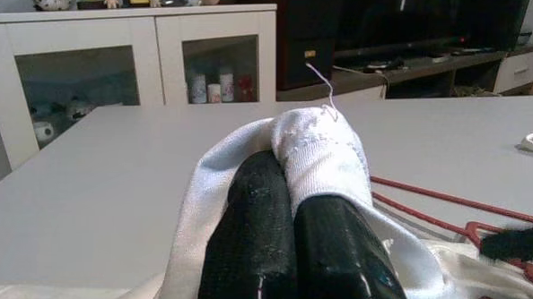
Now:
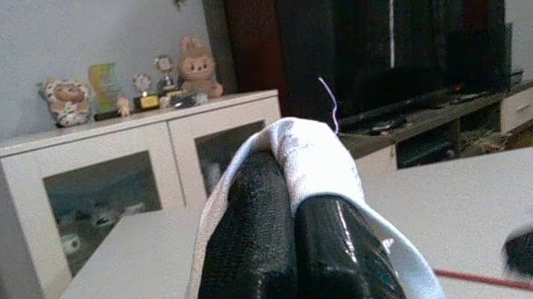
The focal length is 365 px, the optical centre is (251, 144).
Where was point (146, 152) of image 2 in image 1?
[129, 48]
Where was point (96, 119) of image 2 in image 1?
[79, 7]
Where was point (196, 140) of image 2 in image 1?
[184, 43]
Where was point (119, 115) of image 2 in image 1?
[105, 6]
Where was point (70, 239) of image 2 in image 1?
[43, 126]
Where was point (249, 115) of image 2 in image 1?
[243, 26]
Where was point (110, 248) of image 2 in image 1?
[80, 132]
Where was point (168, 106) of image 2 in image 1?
[158, 5]
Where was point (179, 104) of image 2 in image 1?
[170, 1]
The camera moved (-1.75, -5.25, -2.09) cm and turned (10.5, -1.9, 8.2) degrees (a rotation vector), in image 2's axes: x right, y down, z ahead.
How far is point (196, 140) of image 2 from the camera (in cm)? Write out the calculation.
In image 1: (184, 43)
Lens distortion: small
Corrected for the turn = (184, 43) rotated by (-10.5, 1.9, -8.2) degrees = (190, 122)
Disparity in y = 122 - 140 = -18 px
Pixels from centre = 122 - 144 = -22 px
Depth = (focal length * move down - pixels from centre * move ahead) / disparity = (365 * (-5.25) - (-22) * (-2.09)) / (-18) = (-1916.25 - 45.98) / (-18) = -1962.23 / (-18) = 109.0 cm
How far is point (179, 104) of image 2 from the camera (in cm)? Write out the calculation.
In image 1: (170, 1)
Lens distortion: small
Corrected for the turn = (170, 1) rotated by (-10.5, 1.9, -8.2) degrees = (172, 85)
Disparity in y = 85 - 104 = -19 px
Pixels from centre = 85 - 144 = -59 px
Depth = (focal length * move down - pixels from centre * move ahead) / disparity = (365 * (-5.25) - (-59) * (-2.09)) / (-19) = (-1916.25 - 123.31) / (-19) = -2039.56 / (-19) = 107.3 cm
